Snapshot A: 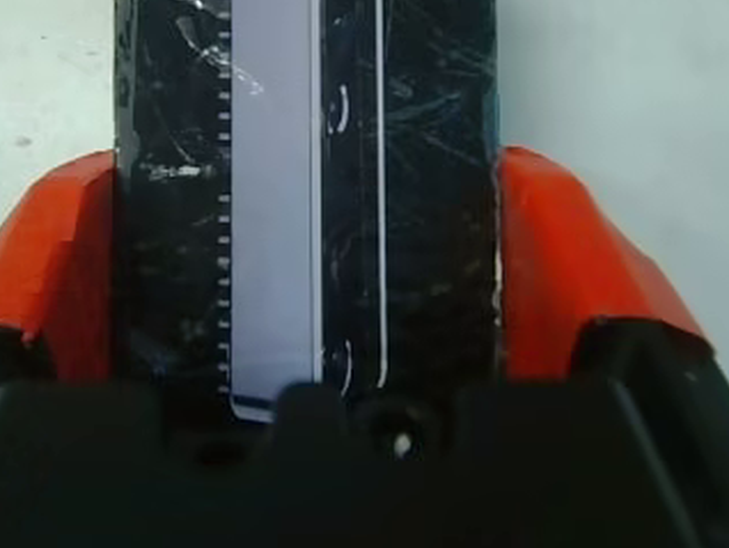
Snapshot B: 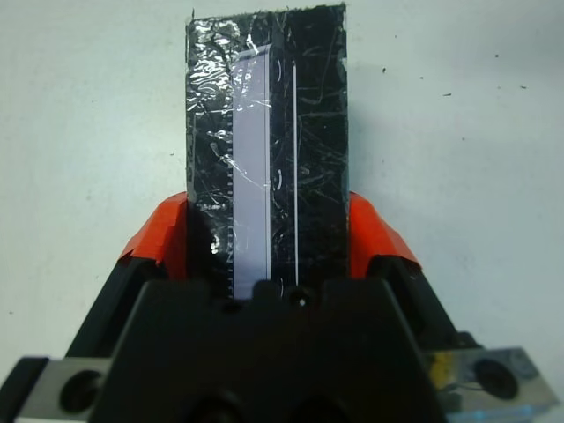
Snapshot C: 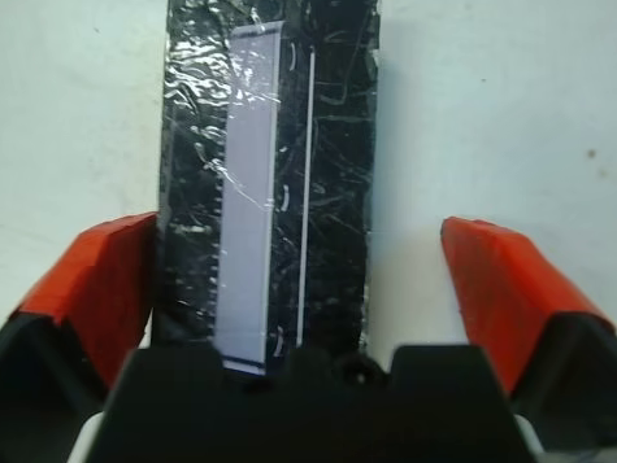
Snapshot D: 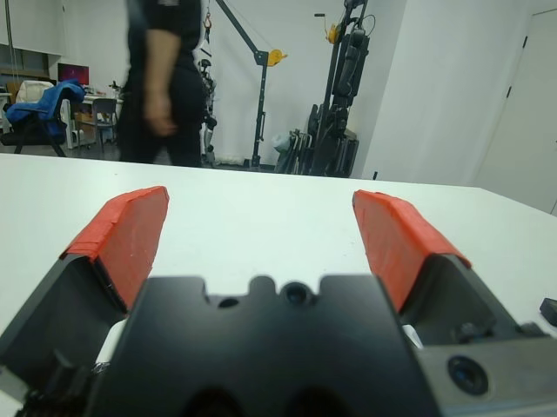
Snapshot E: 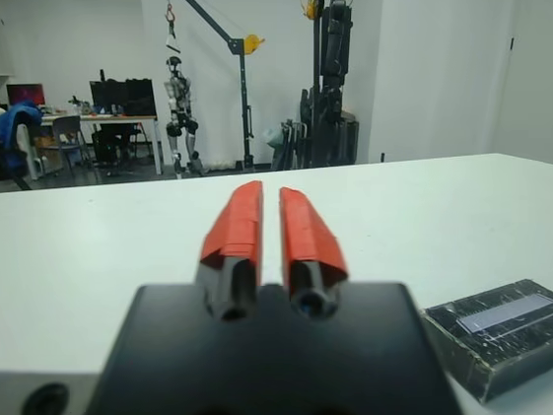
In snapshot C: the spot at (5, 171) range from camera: 14.3 cm.
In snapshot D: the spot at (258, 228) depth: 39.7 cm.
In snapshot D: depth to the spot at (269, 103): 309.5 cm.
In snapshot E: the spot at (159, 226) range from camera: 41.2 cm.
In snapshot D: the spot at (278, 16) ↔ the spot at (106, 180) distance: 313.6 cm.
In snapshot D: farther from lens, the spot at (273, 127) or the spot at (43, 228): The spot at (273, 127).
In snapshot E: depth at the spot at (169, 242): 37.1 cm.
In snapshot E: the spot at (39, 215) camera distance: 43.9 cm.
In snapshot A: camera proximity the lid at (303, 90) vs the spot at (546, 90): The lid at (303, 90).
